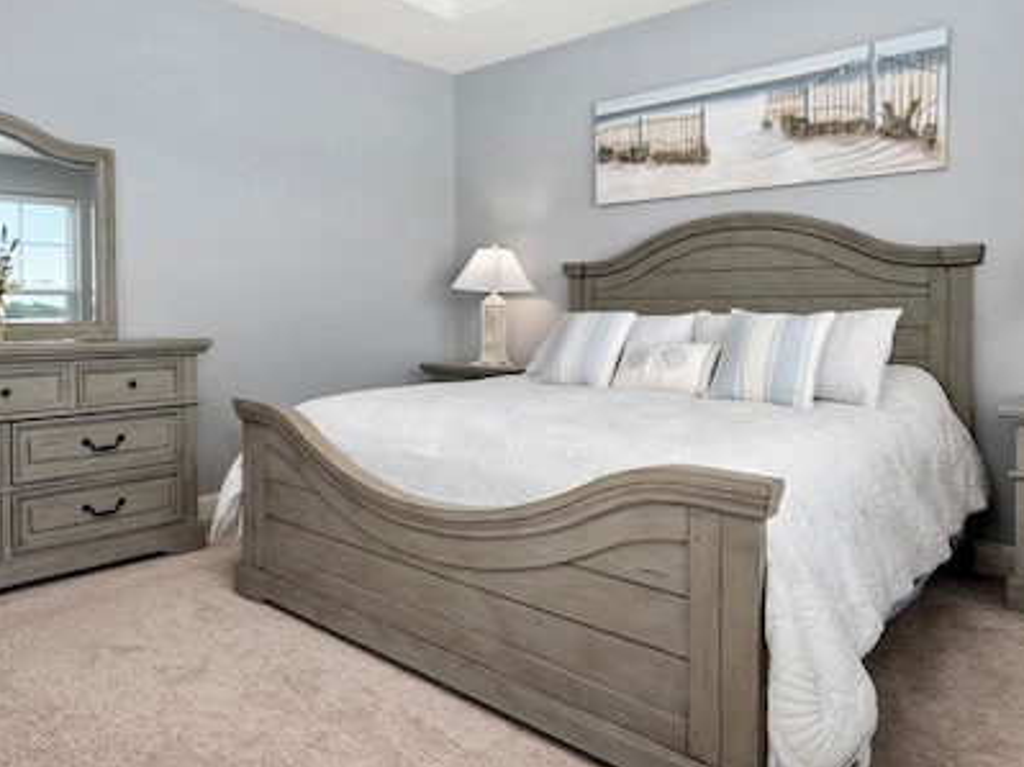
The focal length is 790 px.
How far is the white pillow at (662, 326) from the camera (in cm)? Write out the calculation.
Edges: (632, 330), (694, 327)
Real size ≈ 26.4 cm
Size in the image = √((694 − 632)² + (330 − 327)²) = 62 px
Distance = focal length × real size / size in the image = 790 × 26.4 / 62 = 336.4 cm
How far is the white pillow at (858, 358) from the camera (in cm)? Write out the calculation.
Edges: (868, 309), (843, 404)
Real size ≈ 34.0 cm
Size in the image = √((868 − 843)² + (404 − 309)²) = 98 px
Distance = focal length × real size / size in the image = 790 × 34.0 / 98 = 274.1 cm
